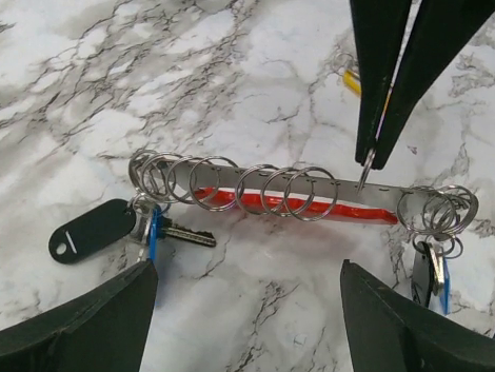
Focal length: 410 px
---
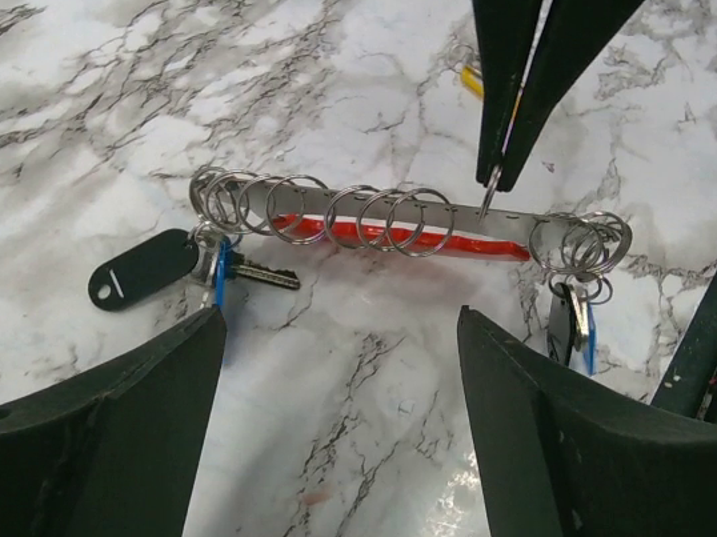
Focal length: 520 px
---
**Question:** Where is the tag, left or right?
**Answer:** left

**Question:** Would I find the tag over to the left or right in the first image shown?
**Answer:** left

